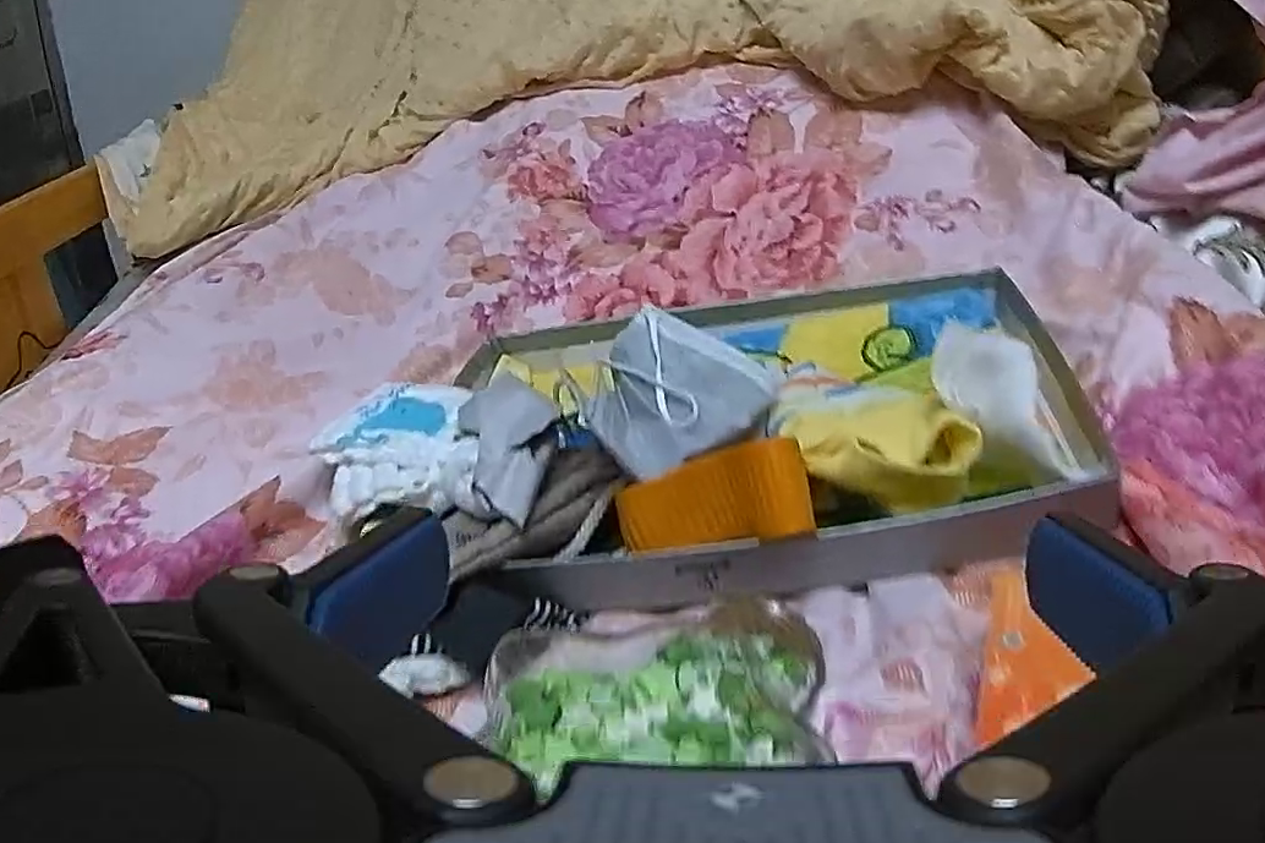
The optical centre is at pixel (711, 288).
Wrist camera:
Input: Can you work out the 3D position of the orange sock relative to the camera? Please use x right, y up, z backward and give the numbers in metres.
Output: (-0.009, -0.079, -0.372)
